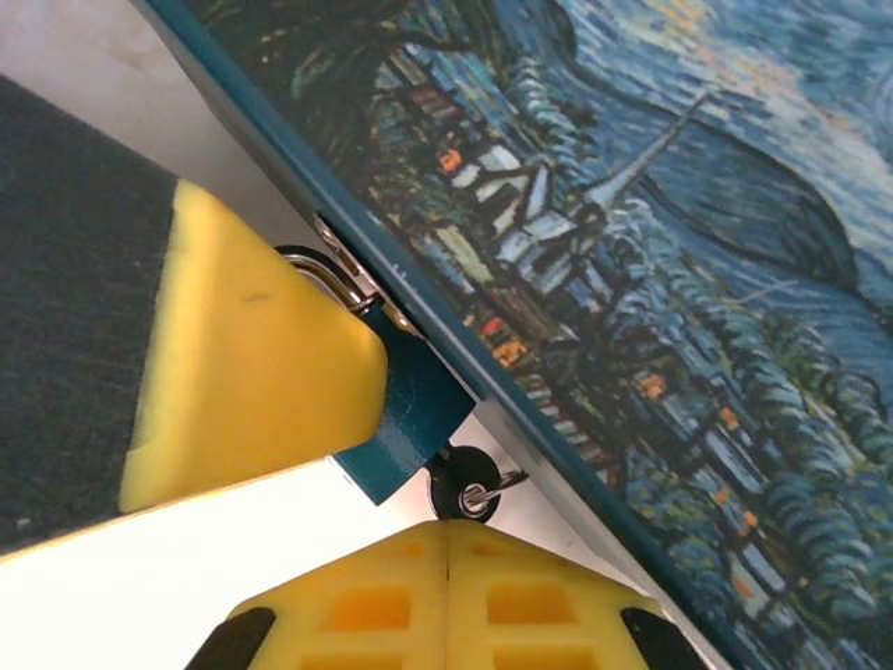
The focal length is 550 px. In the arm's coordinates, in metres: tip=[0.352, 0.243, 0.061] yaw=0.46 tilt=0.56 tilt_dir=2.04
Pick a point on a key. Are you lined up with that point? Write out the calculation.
Key: at (462, 490)
Where the gripper would land: (450, 517)
Error right in the image ~ 0.003 m
Error up in the image ~ 0.005 m
Image right, in the arm's axes = (cos(yaw), sin(yaw)) = (cos(0.46), sin(0.46)) = (0.896, 0.444)
Image up, in the arm's axes = (-sin(yaw), cos(yaw)) = (-0.444, 0.896)
Move = error right * image right + error up * image up = 0.003 * (0.896, 0.444) + 0.005 * (-0.444, 0.896) = (0.000, 0.006) m
Target = tip + move = (0.352, 0.243) + (0.000, 0.006) = (0.352, 0.249) m
Length of the move = sqrt(0.000**2 + 0.006**2) = 0.006 m
Lined up (within 0.02 m)? 0.006 < 0.02, so yes
